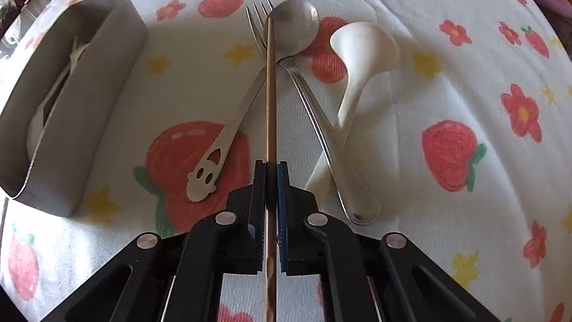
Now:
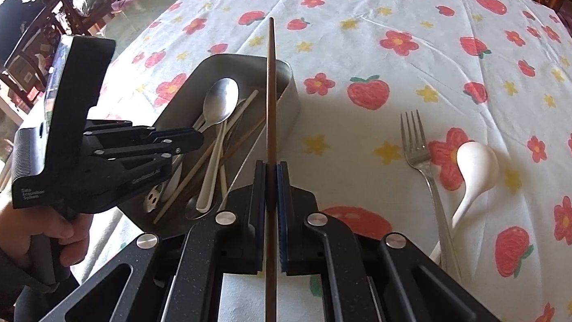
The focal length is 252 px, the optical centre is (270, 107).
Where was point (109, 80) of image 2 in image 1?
[6, 72]
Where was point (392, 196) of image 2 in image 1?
[245, 100]
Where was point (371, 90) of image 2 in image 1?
[224, 1]
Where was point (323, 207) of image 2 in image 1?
[163, 128]
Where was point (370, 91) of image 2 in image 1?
[223, 1]
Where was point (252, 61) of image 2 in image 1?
[98, 0]
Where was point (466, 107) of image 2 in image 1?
out of view
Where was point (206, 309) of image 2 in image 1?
on the gripper
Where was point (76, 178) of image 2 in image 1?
moved
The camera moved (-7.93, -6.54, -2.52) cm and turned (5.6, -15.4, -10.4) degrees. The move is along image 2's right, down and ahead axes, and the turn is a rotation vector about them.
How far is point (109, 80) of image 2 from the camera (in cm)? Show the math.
Match in image 1: (6, 72)
Lens distortion: too large to triangulate
Depth by eye ≈ 45.0 cm
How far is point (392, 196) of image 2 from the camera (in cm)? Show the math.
Match in image 1: (245, 100)
Lens distortion: too large to triangulate
Depth by eye ≈ 19.3 cm
